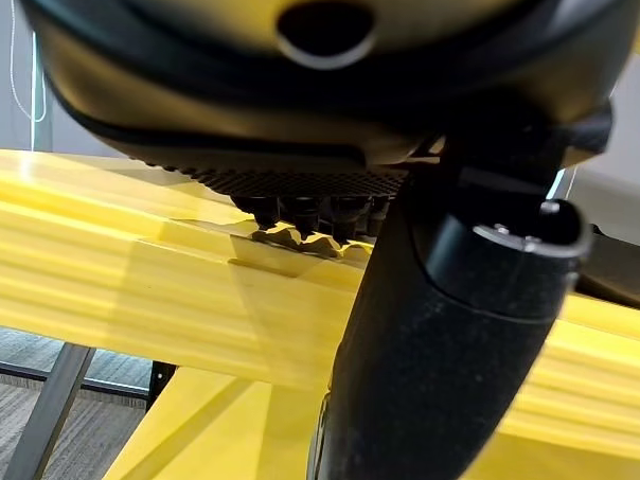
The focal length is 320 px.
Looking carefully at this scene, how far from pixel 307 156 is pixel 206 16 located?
0.026 metres

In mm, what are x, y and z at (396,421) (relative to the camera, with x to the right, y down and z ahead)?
(18, 42, 73)

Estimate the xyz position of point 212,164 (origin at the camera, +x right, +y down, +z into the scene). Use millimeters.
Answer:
(-22, -16, 69)

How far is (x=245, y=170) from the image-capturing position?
0.238 ft

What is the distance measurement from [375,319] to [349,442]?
0.117ft

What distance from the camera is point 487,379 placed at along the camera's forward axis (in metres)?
0.064

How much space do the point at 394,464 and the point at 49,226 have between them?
13.0cm

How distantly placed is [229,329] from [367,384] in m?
0.056

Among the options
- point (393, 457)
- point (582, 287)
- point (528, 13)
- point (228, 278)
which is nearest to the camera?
point (528, 13)

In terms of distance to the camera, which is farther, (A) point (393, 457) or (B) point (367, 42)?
(A) point (393, 457)

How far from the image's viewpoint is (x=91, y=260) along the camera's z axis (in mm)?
111

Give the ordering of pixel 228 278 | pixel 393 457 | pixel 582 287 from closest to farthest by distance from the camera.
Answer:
pixel 393 457, pixel 228 278, pixel 582 287

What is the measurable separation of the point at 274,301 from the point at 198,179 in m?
0.048

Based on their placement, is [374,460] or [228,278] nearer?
[374,460]

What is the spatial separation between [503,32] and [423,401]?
0.224 ft

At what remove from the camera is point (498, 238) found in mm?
57

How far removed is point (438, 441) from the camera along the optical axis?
0.070 m

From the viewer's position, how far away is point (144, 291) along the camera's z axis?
10.9 centimetres

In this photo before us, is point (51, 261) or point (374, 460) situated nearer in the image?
point (374, 460)

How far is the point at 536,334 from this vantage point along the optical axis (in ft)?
0.199

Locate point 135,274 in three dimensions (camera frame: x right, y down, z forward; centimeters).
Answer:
(-6.1, 1.2, 10.8)

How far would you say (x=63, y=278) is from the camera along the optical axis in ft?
0.378

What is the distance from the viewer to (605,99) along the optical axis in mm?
55
